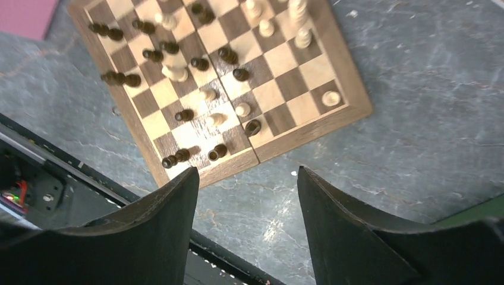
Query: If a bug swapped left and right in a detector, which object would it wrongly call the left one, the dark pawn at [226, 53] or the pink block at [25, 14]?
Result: the dark pawn
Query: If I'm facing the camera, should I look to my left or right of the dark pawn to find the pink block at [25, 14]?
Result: right
